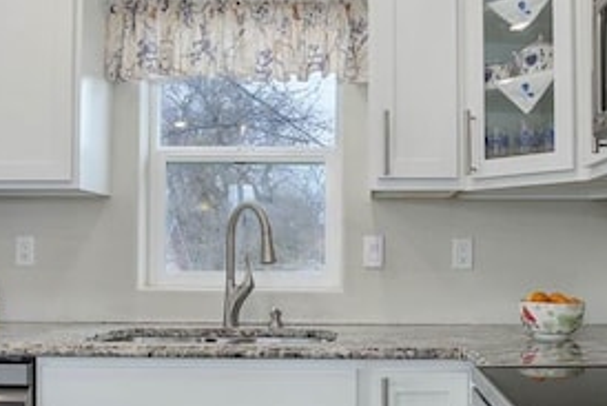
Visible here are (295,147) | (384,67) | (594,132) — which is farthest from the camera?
(295,147)

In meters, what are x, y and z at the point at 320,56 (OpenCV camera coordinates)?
(0.07, -0.51, 2.44)

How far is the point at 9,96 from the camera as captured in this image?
2.31 metres

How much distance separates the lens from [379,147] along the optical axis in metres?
2.14

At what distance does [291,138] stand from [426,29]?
670mm

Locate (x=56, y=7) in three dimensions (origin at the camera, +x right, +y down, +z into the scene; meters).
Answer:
(-0.77, -0.61, 2.32)

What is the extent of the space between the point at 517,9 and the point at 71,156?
1.46m

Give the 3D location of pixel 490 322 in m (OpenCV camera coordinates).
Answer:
(0.68, 0.43, 2.37)

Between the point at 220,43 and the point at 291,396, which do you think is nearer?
the point at 291,396

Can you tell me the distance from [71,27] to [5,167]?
1.61ft

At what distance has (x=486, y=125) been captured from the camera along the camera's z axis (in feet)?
6.81

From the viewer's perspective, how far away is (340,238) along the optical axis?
97.8 inches

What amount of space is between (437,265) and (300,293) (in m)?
0.51

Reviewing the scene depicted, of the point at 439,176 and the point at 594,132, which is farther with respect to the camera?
the point at 439,176

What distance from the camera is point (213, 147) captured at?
2.60 m

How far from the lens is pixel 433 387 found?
1.82 metres

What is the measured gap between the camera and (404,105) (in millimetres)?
2156

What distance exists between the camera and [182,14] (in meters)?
2.52

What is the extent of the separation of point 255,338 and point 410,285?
0.62m

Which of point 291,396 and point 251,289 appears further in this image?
point 251,289

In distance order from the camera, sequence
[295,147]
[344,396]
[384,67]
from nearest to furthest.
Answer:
[344,396] < [384,67] < [295,147]

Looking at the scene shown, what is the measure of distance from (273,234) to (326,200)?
0.76 ft

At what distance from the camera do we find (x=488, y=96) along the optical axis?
2079mm
